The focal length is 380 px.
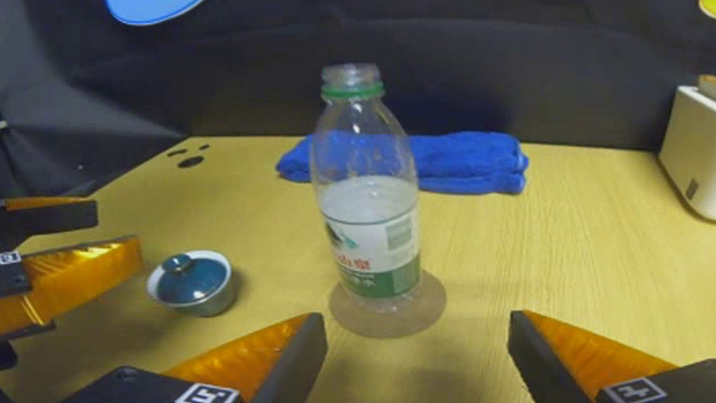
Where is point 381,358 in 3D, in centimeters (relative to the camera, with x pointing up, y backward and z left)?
(-12.6, -23.9, -1.3)

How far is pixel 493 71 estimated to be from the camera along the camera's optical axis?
1.550ft

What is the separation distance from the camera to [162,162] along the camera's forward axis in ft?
2.172

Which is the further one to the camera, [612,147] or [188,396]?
[612,147]

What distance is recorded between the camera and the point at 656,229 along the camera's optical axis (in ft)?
0.957

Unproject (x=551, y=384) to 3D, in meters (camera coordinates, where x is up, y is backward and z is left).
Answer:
(-0.068, -0.092, -0.059)

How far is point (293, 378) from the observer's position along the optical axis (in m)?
0.111

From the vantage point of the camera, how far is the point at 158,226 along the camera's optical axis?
0.443 meters

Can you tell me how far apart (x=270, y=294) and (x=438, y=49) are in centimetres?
42.4

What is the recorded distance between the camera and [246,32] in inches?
21.49

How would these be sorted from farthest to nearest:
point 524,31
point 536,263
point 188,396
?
point 524,31 > point 536,263 > point 188,396

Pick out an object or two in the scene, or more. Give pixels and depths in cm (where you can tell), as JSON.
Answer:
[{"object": "clear water bottle", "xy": [367, 201]}, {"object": "folded blue towel", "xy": [457, 161], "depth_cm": 43.5}, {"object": "round translucent coaster", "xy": [387, 307], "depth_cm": 26.8}, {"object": "dark blue knobbed lid", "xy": [192, 280], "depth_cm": 28.2}]

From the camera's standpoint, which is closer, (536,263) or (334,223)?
(334,223)

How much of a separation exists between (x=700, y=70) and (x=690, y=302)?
1.426 feet

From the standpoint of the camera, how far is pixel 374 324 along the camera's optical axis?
0.871 feet

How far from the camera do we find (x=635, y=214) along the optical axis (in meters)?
0.322

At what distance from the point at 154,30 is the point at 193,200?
37.2 cm

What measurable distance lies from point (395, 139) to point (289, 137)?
50.9cm
